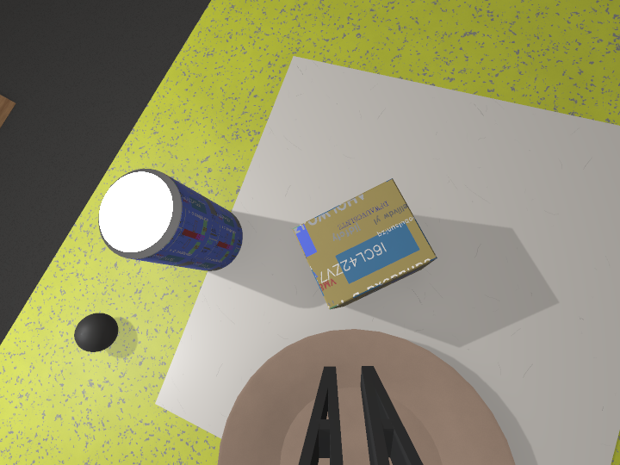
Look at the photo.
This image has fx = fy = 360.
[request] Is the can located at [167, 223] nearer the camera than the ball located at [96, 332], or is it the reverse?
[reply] the can
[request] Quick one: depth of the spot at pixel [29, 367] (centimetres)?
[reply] approx. 38.4 cm
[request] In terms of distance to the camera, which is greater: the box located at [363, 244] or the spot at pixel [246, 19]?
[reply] the spot at pixel [246, 19]
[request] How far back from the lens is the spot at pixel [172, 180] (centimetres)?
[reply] approx. 25.4 cm
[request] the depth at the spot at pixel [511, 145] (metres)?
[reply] approx. 0.327 m
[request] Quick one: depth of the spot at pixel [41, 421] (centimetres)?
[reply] approx. 37.0 cm
